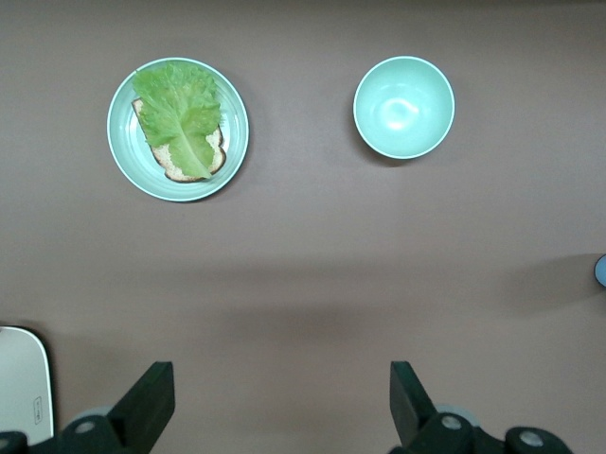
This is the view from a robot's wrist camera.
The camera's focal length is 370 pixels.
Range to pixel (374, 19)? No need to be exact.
That's 53cm.
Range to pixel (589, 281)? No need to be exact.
That's 57cm.
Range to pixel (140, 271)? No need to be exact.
That's 56cm.
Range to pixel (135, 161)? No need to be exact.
That's 53cm.
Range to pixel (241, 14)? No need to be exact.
That's 53cm.
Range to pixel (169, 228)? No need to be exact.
That's 56cm.
